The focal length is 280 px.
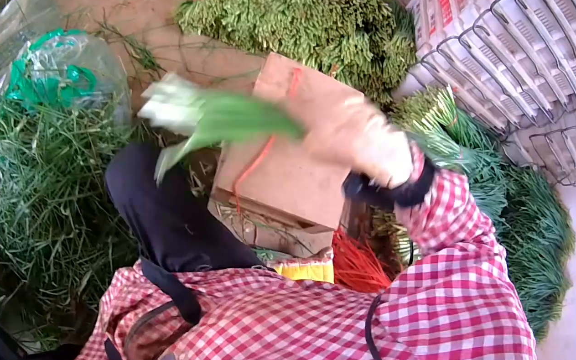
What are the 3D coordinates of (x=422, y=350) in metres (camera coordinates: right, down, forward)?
(0.092, 0.110, 0.146)

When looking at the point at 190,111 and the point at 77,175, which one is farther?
the point at 77,175

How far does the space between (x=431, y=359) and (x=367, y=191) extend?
18.9cm

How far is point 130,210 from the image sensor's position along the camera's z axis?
352 mm

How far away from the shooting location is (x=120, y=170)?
0.34 meters

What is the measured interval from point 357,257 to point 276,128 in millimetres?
614

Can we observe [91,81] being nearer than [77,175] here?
No

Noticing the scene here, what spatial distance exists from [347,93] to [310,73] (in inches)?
4.18

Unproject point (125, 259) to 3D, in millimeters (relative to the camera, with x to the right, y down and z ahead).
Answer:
(-377, 184, 562)

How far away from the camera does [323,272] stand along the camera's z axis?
0.57 metres

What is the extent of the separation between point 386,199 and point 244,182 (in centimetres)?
32.0

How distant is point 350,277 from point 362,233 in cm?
17.2

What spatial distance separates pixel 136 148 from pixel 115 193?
7.4cm

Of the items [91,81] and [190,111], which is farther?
[91,81]

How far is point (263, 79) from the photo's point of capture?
616mm

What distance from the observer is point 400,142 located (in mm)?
256

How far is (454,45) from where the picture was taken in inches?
27.65

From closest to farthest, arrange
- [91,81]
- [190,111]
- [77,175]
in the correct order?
[190,111], [77,175], [91,81]

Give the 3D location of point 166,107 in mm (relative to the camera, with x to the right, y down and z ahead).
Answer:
(-142, -88, 305)

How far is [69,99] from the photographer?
486 millimetres

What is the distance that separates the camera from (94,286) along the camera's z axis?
51.9 centimetres

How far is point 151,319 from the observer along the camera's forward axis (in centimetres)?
29.7

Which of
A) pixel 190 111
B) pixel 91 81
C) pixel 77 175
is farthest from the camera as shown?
pixel 91 81
